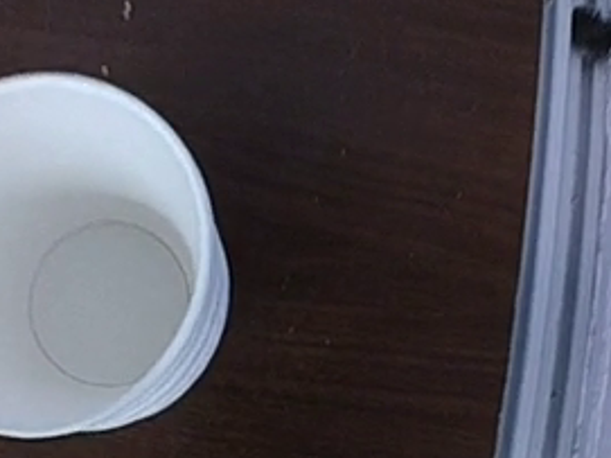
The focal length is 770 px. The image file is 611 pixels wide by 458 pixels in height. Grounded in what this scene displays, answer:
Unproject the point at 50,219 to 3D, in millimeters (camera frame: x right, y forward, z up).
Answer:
(-89, 257, 4)

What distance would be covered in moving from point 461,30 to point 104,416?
0.300 m

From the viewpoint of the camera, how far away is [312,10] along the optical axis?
388mm

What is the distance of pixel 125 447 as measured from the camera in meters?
0.333

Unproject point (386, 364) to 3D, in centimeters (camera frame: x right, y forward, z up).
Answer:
(3.8, 35.3, -6.3)

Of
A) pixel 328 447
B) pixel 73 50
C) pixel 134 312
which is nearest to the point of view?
pixel 134 312

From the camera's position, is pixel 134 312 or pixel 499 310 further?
pixel 499 310

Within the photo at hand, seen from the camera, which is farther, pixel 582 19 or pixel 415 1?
pixel 582 19

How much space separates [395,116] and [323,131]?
38mm

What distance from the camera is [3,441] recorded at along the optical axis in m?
0.327

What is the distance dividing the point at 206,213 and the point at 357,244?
19.3cm

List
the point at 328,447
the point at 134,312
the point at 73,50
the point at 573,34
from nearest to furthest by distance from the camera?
the point at 134,312 → the point at 328,447 → the point at 73,50 → the point at 573,34

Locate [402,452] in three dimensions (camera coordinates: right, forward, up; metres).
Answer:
(0.045, 0.344, -0.104)

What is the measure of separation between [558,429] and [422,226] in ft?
0.456

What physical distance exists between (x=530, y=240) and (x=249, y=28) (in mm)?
181

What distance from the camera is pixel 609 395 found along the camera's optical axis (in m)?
0.382

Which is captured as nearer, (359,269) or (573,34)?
(359,269)

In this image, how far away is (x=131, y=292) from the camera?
0.277m

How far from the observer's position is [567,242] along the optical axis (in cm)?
40.3

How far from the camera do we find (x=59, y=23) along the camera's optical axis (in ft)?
1.223

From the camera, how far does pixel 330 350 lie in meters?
0.351

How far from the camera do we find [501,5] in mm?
400

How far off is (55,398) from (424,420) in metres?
0.188
